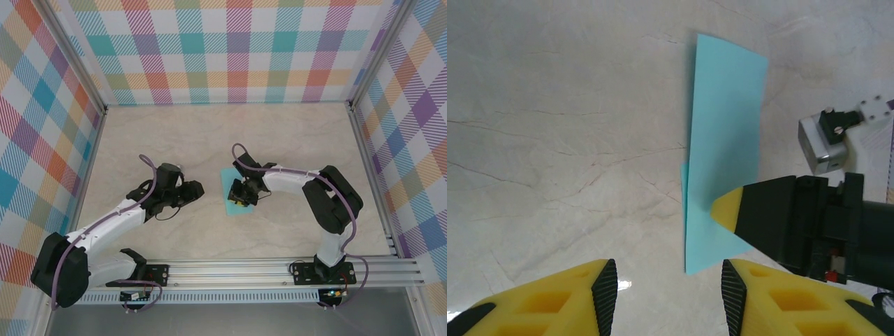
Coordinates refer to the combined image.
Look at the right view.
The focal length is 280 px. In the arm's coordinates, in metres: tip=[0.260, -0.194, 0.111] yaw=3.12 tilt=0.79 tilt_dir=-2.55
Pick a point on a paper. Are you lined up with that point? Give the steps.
Paper: pixel (726, 119)
Going straight down, the gripper lands at: (568, 224)
Error right in the image ≈ 0.142 m
Error up in the image ≈ 0.075 m
Image right, in the arm's axes = (cos(yaw), sin(yaw)) = (cos(3.12), sin(3.12)) = (-1.000, 0.022)
Image up, in the arm's axes = (-sin(yaw), cos(yaw)) = (-0.022, -1.000)
Move = error right · image right + error up · image up = 0.142 · (-1.000, 0.022) + 0.075 · (-0.022, -1.000) = (-0.144, -0.072) m
Goal = tip + move = (0.260, -0.194) + (-0.144, -0.072) = (0.116, -0.266) m
Length of the move = √((-0.144)² + (-0.072)²) = 0.161 m
Lined up (within 0.02 m)? 0.161 ≥ 0.02, so no
